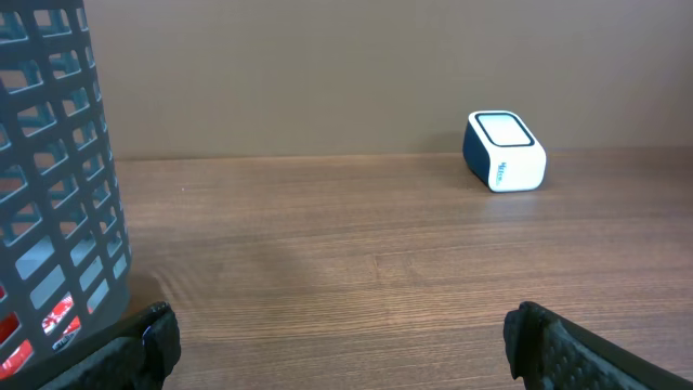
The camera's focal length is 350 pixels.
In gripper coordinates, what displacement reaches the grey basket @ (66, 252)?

Move the gripper 179 mm to the left, 58 mm down and 112 mm forward.

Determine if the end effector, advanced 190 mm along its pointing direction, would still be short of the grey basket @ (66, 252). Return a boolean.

False

